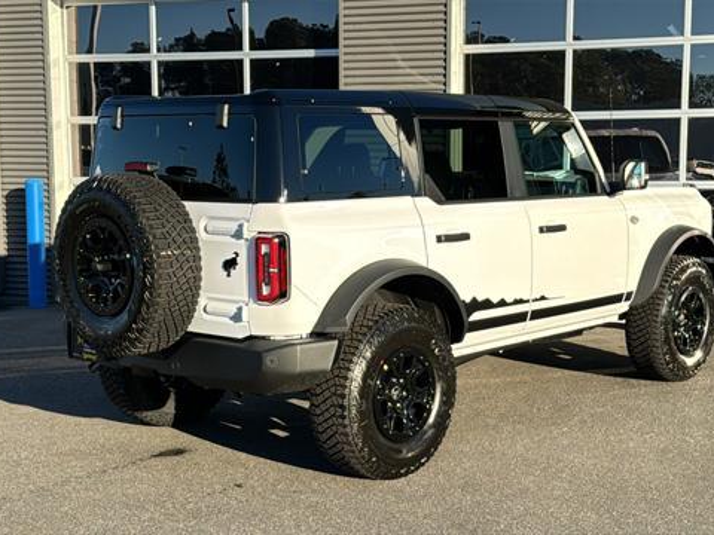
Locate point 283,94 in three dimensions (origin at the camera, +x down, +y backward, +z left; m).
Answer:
(-0.85, -4.74, 0.36)

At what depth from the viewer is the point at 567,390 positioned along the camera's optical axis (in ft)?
22.1

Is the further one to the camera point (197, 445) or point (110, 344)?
point (197, 445)

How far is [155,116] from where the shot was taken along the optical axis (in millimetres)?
5125

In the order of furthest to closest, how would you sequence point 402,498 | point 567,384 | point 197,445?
point 567,384
point 197,445
point 402,498

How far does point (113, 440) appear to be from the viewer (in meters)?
5.73

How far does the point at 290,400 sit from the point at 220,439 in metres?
0.91

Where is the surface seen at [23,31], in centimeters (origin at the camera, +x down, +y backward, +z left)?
(-261, -1083, 370)

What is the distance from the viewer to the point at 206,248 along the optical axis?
184 inches

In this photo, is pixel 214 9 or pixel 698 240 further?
pixel 214 9

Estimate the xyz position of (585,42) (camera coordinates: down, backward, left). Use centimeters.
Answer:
(-219, -933, -222)

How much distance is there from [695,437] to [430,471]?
166cm

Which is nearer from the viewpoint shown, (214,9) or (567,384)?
(567,384)

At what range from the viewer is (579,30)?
30.8 ft

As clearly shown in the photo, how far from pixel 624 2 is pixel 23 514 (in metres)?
7.30

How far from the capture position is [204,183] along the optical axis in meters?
4.82

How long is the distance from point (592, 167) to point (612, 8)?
356 centimetres

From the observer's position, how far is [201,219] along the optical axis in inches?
184

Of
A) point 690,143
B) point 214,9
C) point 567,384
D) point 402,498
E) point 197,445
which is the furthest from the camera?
point 214,9

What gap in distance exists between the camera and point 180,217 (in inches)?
182

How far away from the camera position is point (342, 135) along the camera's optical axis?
195 inches

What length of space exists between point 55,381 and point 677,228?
15.4 ft

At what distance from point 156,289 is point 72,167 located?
281 inches
